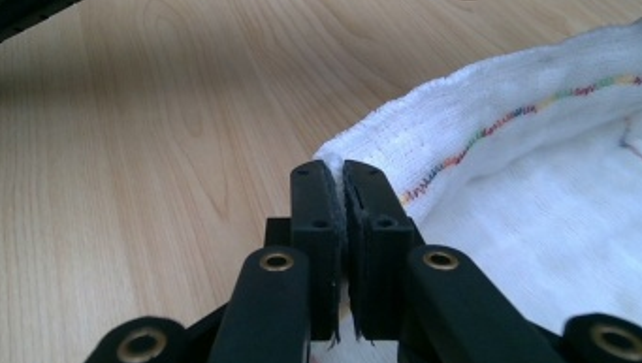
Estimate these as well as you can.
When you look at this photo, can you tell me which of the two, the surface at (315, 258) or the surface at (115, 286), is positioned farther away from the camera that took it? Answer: The surface at (115, 286).
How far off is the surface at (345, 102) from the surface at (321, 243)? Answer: 17.2 centimeters.
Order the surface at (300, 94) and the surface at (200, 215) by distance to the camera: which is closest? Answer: The surface at (200, 215).
